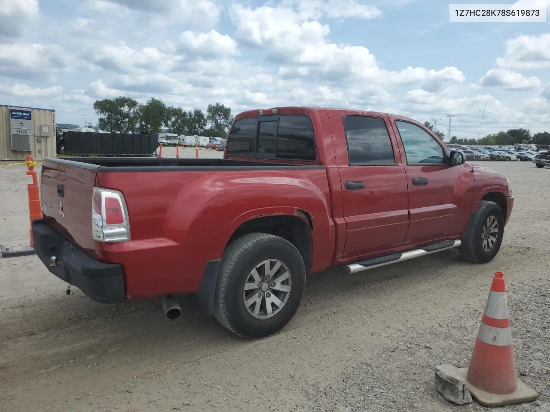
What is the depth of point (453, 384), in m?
2.652
